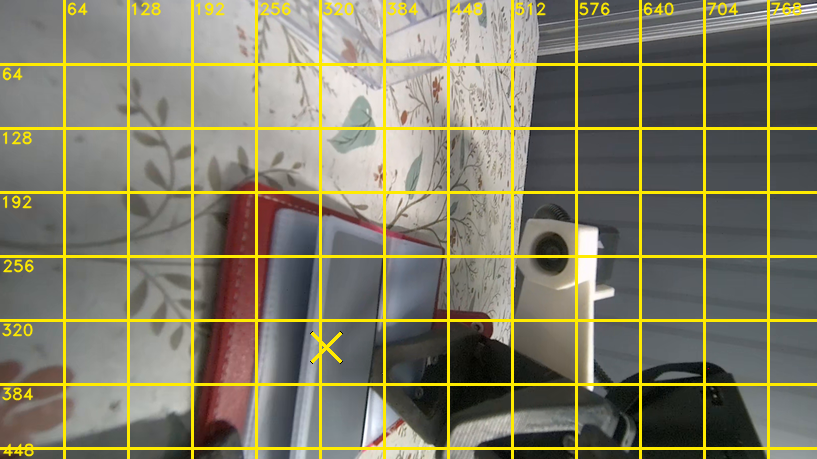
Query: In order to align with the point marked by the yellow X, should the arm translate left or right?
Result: Left
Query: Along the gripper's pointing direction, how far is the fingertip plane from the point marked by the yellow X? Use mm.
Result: Roughly 29 millimeters
